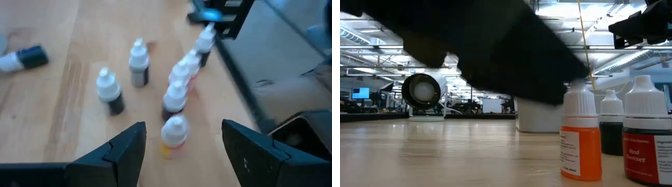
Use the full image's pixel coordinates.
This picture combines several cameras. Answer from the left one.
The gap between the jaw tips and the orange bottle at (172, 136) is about 10 mm.
